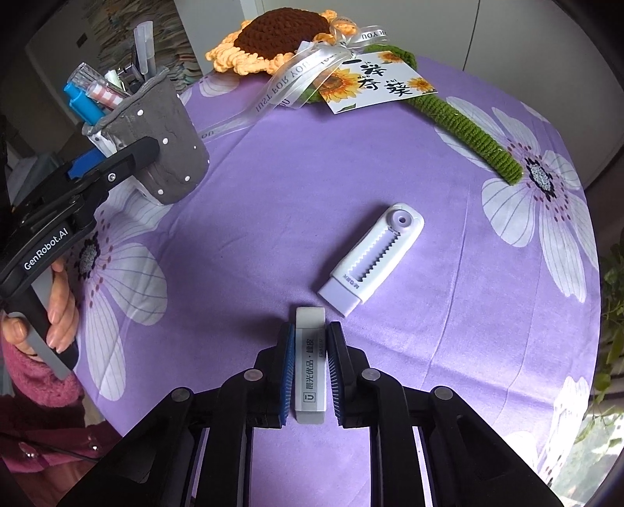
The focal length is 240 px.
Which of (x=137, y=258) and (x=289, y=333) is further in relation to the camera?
(x=137, y=258)

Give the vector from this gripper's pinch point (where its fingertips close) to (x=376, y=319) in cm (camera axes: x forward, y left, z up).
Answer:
(-0.2, -3.6, 0.7)

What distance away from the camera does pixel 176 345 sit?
0.433 feet

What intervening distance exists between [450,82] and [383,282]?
0.310 m

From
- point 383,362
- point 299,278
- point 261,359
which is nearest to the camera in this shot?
point 261,359

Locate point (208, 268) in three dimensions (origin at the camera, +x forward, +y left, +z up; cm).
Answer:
(14.7, 6.7, -0.1)

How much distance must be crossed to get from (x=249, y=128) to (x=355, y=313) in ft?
0.614

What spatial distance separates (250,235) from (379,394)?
0.122 metres

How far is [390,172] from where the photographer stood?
0.533 ft

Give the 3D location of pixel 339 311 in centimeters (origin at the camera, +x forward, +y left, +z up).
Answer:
(13.0, -1.6, -2.5)

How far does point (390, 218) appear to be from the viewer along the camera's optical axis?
0.130m

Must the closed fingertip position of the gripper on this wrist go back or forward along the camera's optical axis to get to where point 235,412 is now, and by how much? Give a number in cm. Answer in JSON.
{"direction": "back", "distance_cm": 7.0}

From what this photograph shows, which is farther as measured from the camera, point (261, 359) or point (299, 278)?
point (299, 278)

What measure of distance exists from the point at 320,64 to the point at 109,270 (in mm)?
258

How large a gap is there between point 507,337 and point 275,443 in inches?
6.22

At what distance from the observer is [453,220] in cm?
14.5

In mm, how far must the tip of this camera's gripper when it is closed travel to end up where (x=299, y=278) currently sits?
33

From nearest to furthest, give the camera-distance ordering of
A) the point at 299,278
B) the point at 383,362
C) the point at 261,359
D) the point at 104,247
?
the point at 261,359, the point at 383,362, the point at 299,278, the point at 104,247

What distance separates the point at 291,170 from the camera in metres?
0.170

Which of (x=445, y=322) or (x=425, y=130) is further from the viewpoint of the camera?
(x=425, y=130)

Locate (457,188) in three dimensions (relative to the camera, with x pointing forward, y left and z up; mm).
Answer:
(154, -114, 61)

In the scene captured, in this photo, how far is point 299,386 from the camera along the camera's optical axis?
0.111 metres

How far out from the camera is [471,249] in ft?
0.449

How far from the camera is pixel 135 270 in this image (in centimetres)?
15.3

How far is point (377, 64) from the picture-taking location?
17.4cm

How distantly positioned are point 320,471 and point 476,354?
11.4 cm

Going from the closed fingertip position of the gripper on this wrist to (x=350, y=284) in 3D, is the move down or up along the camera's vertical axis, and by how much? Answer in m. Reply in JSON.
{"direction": "up", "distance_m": 0.027}
